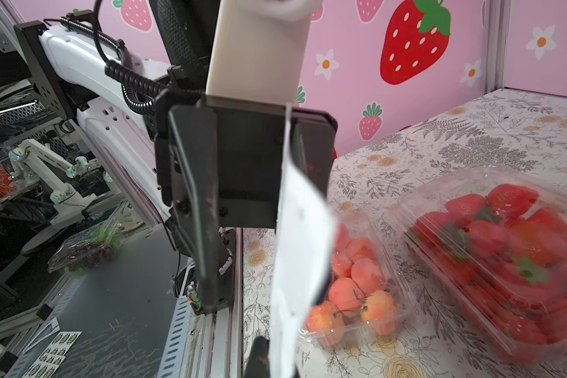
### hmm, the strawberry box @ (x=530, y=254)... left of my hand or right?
Right

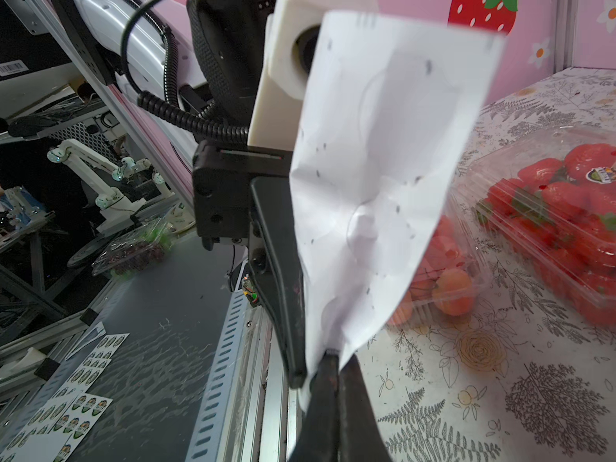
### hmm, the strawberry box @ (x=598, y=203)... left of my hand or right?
Right

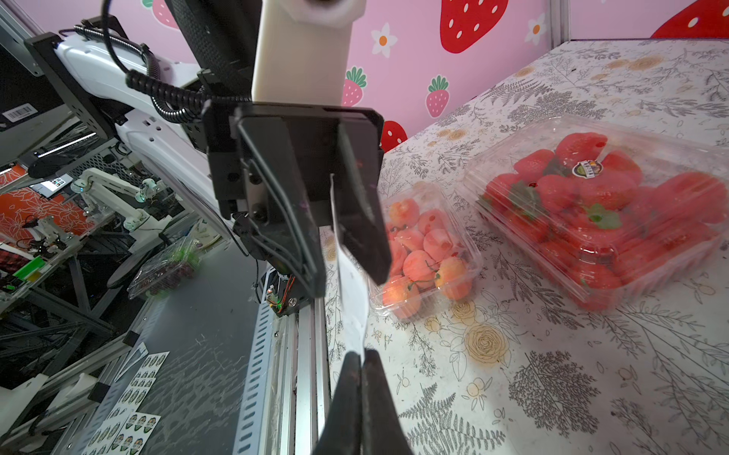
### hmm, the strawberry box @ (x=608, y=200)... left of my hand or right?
Right

